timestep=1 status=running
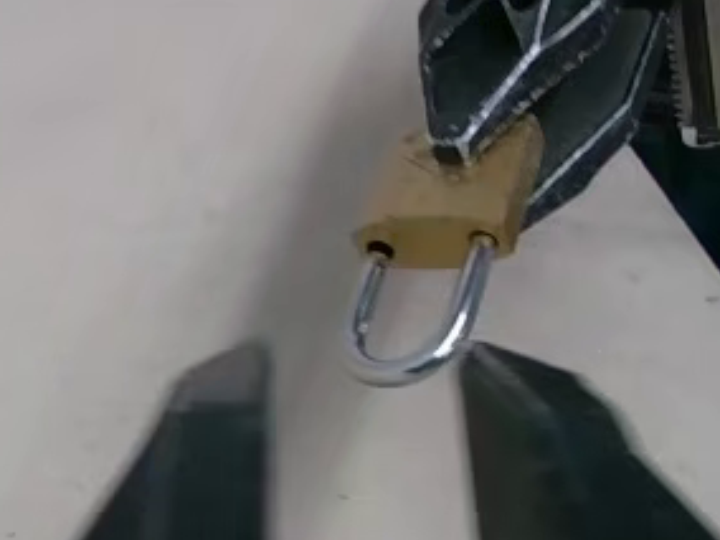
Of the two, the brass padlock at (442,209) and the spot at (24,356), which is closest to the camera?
the brass padlock at (442,209)

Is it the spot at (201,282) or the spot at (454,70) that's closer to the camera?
the spot at (454,70)

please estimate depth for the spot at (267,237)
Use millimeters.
291 mm

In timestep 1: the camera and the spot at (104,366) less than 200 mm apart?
no

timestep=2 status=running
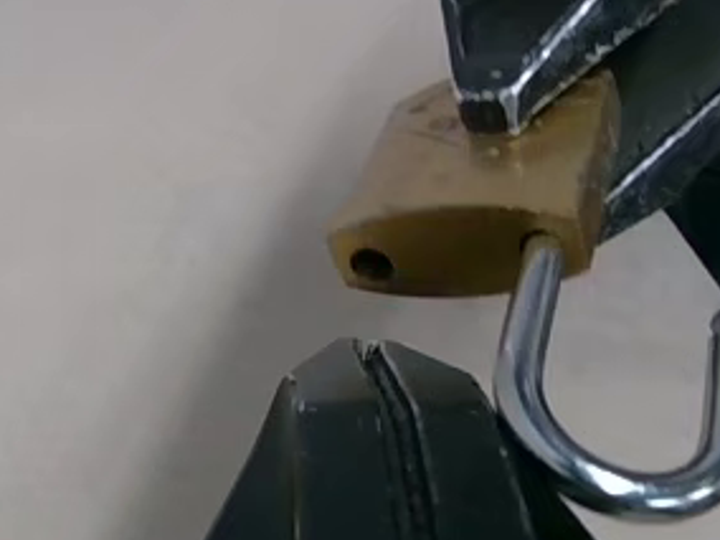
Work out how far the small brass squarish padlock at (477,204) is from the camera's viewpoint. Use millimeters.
83 mm

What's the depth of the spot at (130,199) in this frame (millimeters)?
304 mm

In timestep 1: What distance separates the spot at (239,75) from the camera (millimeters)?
349 mm

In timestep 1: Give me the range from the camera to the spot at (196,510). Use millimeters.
69 mm

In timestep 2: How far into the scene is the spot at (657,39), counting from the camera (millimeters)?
108 mm

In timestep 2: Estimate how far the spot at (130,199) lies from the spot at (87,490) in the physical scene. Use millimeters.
110 mm

